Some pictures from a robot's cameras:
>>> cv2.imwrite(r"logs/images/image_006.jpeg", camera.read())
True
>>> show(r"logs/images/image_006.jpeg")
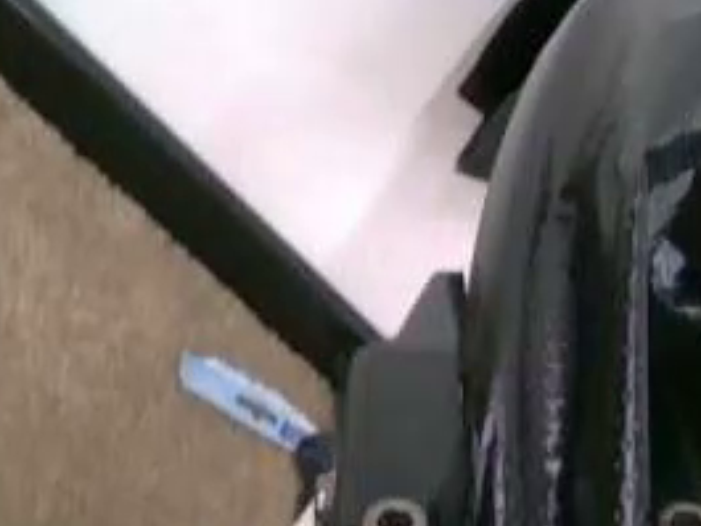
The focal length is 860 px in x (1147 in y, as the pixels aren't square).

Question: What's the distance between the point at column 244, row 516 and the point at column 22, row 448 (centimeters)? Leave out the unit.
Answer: 13.2

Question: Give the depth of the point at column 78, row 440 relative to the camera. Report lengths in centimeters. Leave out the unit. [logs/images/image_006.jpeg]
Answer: 46.7

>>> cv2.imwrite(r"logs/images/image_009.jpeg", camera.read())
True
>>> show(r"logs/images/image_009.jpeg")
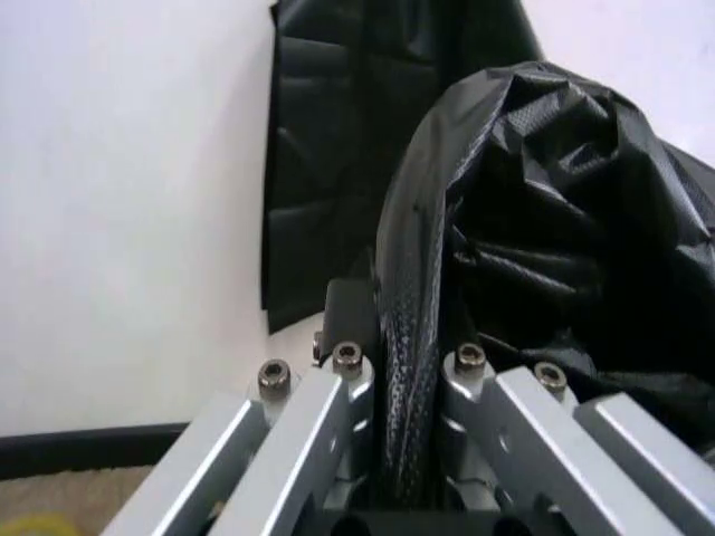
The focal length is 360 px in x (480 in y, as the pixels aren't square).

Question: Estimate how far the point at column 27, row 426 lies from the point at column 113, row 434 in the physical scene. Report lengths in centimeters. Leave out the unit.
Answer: 9.0

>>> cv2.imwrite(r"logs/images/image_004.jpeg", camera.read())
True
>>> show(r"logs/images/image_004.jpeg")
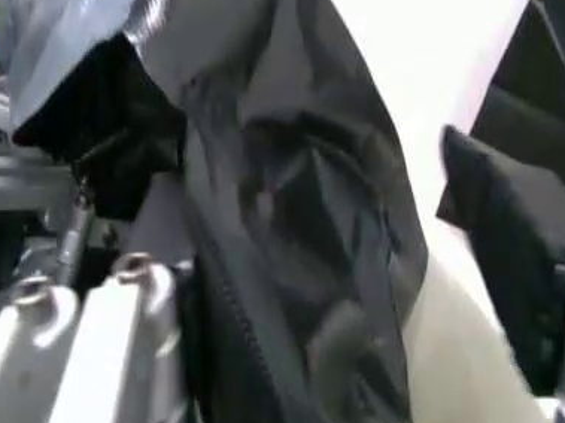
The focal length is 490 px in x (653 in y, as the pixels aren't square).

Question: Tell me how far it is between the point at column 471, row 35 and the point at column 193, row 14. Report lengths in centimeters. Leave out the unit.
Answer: 39.8

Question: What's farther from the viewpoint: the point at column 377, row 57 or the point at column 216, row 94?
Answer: point at column 377, row 57

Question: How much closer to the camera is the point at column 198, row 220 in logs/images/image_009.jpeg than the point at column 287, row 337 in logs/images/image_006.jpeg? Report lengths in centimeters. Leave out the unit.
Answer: 17.2

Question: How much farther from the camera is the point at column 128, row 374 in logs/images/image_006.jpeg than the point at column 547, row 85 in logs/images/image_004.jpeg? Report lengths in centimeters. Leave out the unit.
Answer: 13.0

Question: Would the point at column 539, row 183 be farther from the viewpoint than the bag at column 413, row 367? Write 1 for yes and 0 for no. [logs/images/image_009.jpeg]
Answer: 1

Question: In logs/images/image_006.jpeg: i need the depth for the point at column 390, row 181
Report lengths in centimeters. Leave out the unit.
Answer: 50.0

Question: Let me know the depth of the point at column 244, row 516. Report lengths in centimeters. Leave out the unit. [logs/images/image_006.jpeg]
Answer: 51.6

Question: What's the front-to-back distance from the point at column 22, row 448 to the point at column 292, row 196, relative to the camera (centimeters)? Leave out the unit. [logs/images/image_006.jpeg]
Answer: 7.5

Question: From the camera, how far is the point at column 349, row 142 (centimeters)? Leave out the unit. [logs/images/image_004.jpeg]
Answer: 12.9

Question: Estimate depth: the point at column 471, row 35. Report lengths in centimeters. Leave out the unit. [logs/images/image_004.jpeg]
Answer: 44.4

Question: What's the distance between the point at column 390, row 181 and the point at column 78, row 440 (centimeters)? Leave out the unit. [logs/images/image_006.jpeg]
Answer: 20.2

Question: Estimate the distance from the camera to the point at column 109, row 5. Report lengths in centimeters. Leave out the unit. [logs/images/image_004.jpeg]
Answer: 12.0

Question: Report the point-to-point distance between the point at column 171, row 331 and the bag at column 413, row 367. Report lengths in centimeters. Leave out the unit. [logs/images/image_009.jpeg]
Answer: 42.5

